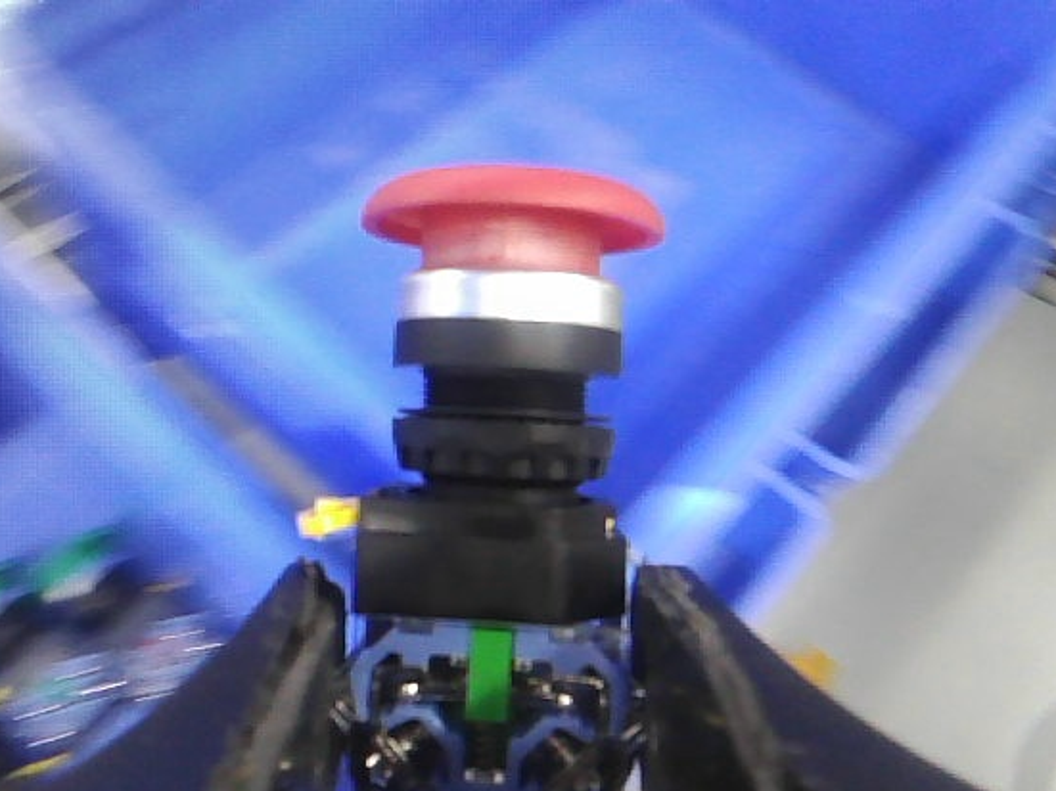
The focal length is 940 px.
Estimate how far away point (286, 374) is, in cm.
29.3
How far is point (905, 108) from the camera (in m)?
0.574
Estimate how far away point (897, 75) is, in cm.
56.4
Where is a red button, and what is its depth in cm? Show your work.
Position in the image: (495, 219)
Edges: (363, 214), (663, 222)
Size in pixels = sqrt((663 - 363)**2 + (222 - 214)**2) = 300 px
True size ~ 3.6 cm
Distance = focal length * true size / size in pixels = 940 * 3.6 / 300 = 11.3 cm
